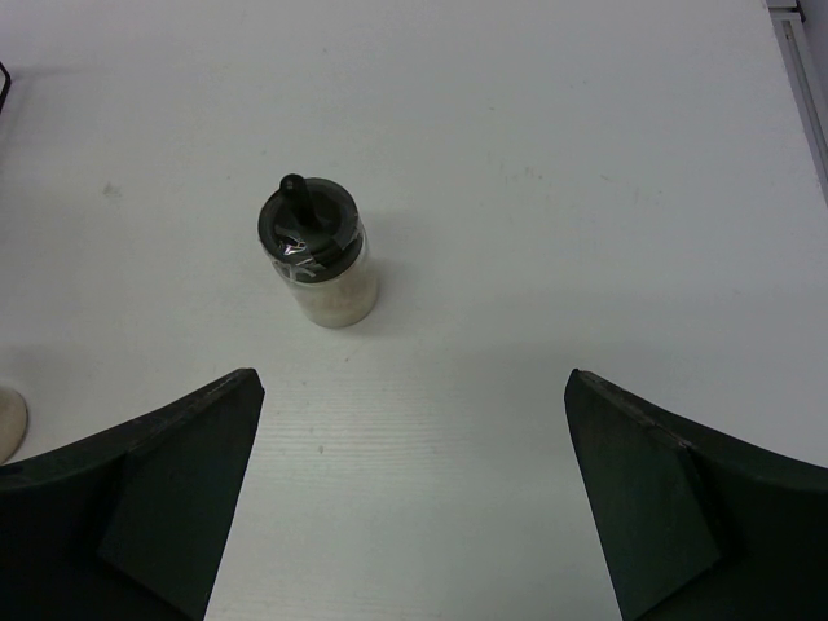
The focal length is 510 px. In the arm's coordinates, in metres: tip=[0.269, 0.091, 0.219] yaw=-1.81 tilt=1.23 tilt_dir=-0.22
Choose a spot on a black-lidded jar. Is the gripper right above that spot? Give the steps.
Black-lidded jar: pixel (315, 259)
Spot straight below the gripper: (427, 454)
Offset right in the image ~ -0.061 m
Offset up in the image ~ 0.099 m
Image right, in the arm's axes = (cos(yaw), sin(yaw)) = (cos(-1.81), sin(-1.81)) = (-0.237, -0.972)
Image up, in the arm's axes = (-sin(yaw), cos(yaw)) = (0.972, -0.237)
Move = offset right * image right + offset up * image up = -0.061 * (-0.237, -0.972) + 0.099 * (0.972, -0.237) = (0.111, 0.036) m
Goal = tip + move = (0.269, 0.091) + (0.111, 0.036) = (0.380, 0.127) m
Distance to move = sqrt(0.111**2 + 0.036**2) = 0.117 m
Lined up (within 0.02 m)? 0.117 >= 0.02, so no
